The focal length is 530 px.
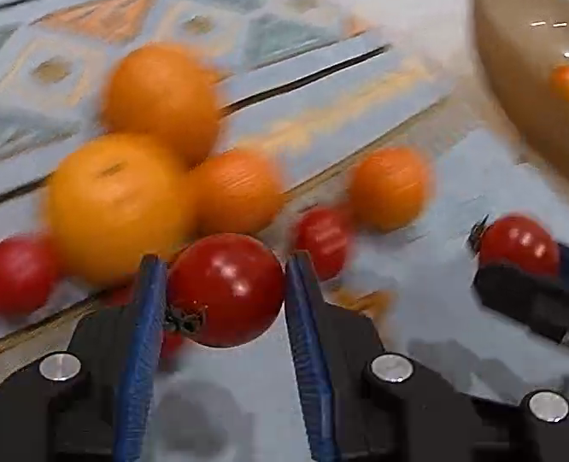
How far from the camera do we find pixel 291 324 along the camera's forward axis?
11.1 centimetres

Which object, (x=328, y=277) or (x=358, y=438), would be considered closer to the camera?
(x=358, y=438)

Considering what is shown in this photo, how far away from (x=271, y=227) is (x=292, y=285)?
0.421 ft

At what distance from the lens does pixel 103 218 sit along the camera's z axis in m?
0.169

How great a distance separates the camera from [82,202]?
0.169m

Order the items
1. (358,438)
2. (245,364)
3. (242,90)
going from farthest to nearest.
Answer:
(242,90) > (245,364) > (358,438)

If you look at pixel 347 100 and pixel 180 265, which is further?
pixel 347 100

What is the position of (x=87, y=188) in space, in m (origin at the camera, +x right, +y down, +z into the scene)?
(-0.066, -0.013, 0.169)

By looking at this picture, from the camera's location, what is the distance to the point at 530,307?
0.484 feet

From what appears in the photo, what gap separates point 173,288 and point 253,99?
188mm

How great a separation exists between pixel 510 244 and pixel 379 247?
98mm

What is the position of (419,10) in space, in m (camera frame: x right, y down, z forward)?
(0.133, -0.204, 0.462)

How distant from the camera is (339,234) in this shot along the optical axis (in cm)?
22.2

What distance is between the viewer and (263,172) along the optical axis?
0.695 feet

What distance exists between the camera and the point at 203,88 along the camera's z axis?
0.213m

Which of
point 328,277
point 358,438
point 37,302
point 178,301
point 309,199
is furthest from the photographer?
point 309,199

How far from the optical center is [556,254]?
6.48 inches

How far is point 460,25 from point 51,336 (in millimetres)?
461

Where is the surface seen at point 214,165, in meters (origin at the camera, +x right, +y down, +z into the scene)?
(-0.027, -0.026, 0.206)

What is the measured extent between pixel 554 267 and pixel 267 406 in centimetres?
11.3

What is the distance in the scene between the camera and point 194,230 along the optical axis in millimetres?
212

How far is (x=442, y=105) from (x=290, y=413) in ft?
0.785

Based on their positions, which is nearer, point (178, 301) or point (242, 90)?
point (178, 301)
